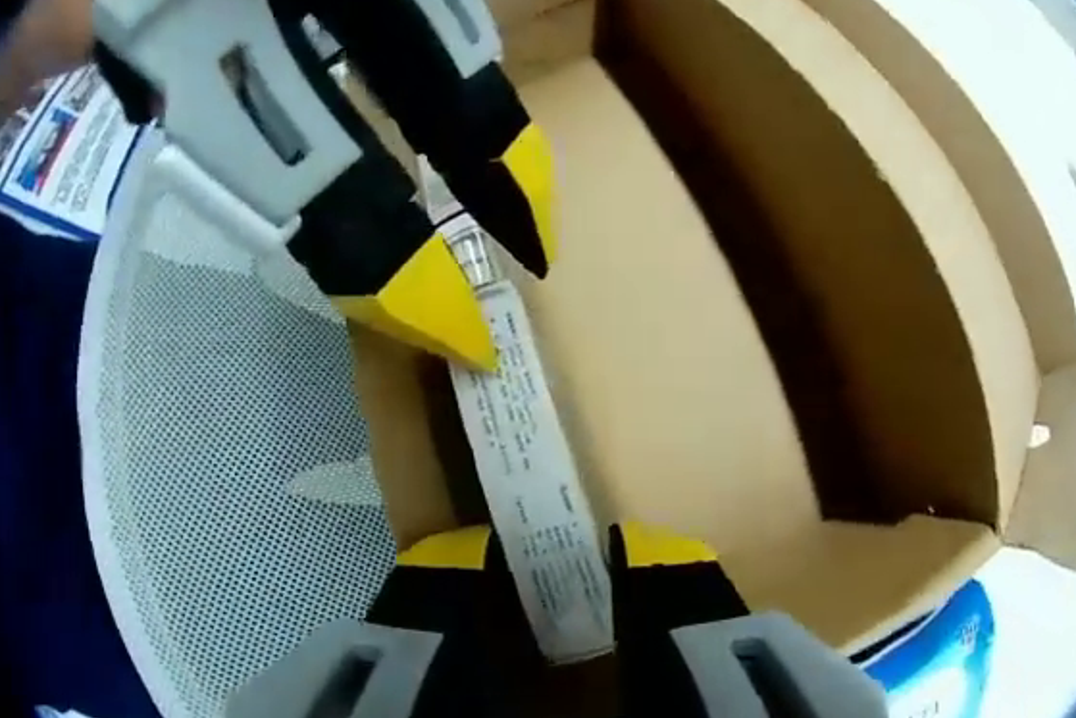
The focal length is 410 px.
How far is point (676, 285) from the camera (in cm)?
16.9
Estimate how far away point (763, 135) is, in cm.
12.0
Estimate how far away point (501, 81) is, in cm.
9.2
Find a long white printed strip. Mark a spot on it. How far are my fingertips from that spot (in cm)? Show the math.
Where the fingertips would meet: at (585, 514), depth: about 12.8 cm
Long white printed strip: at (522, 455), depth: about 10.9 cm
Forward = object depth - fingertip depth = 10.9 - 12.8 = -1.9 cm
Right of the fingertips: about -1.9 cm
Down from the fingertips: about -2.6 cm
Distance = sqrt(forward^2 + right^2 + down^2) = sqrt((-1.9)^2 + (-1.9)^2 + (-2.6)^2) = 3.7 cm
